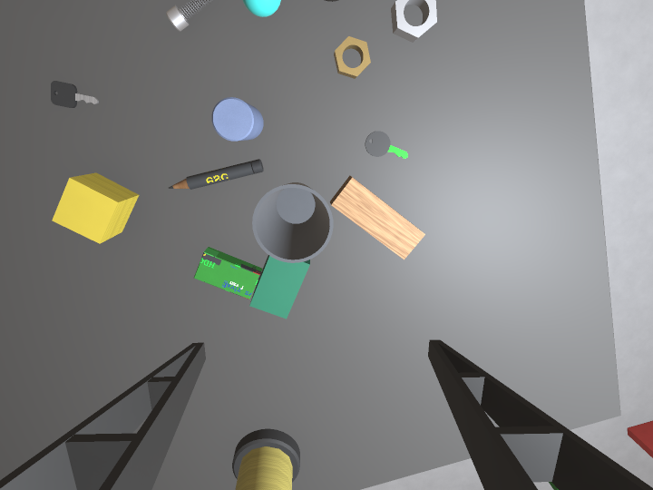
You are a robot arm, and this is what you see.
From where the camera stands, is the spot at (429, 286) or the block near (278, 286) closer?
=> The block near (278, 286)
Between the nut near (362, 52) and the cylinder near (237, 120), what's closest to the camera?
=> The cylinder
Say which is more distant from the camera: the box near (228, 272) or the spot at (572, 343).
=> The spot at (572, 343)
Out of the spot at (643, 280) and the marker near (220, 175), which one is the farther away?
=> The spot at (643, 280)
Find the distance between the spot at (447, 142) and the camera. Report lengths in mm.
=> 413 mm
Next, the distance between the block near (278, 286) and the cylinder near (237, 120). Report lengths in mm.
=> 164 mm
What distance separates the cup near (292, 223) from the camera? Report lengths in mm.
=> 425 mm
Looking at this photo, what's the depth of the key near (382, 145)? Report lengths in mm.
=> 407 mm
